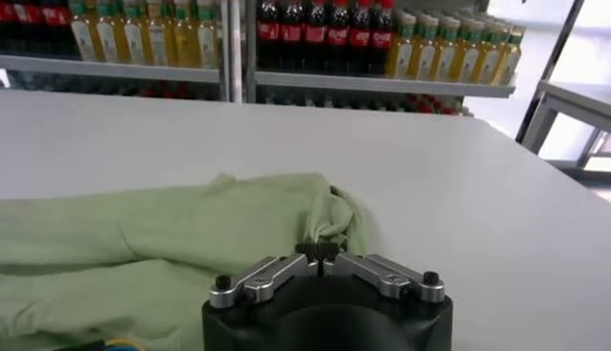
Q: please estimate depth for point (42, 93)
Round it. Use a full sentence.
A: Point (42, 93) has a depth from the camera of 49 cm.
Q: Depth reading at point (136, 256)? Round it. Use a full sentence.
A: Measured from the camera, point (136, 256) is 24 cm away.
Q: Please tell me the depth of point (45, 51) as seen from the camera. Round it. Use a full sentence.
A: The distance between the camera and point (45, 51) comes out to 98 cm.
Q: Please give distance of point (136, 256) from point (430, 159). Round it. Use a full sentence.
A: The distance from point (136, 256) to point (430, 159) is 34 cm.
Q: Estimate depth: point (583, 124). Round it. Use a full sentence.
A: The estimated depth of point (583, 124) from the camera is 194 cm.
